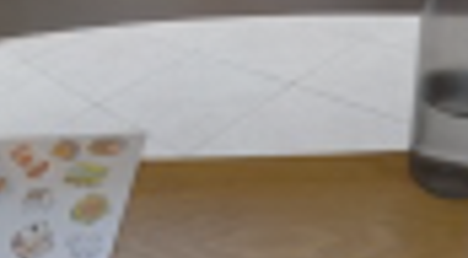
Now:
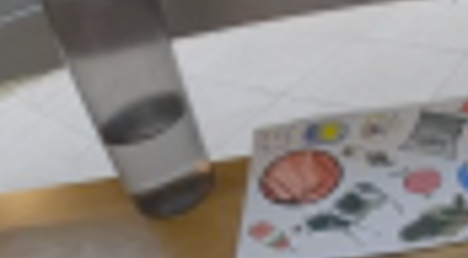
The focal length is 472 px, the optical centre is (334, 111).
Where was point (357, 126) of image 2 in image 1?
out of view
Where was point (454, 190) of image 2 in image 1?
out of view
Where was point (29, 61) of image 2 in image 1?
out of view
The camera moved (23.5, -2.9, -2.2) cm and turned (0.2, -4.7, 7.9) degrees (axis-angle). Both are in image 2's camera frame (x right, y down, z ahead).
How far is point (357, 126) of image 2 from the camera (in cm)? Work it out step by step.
Same point in image 1: out of view, so can't triangulate
Estimated depth: about 36.8 cm
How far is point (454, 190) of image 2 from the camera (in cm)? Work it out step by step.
Same point in image 1: out of view, so can't triangulate
Estimated depth: about 29.3 cm
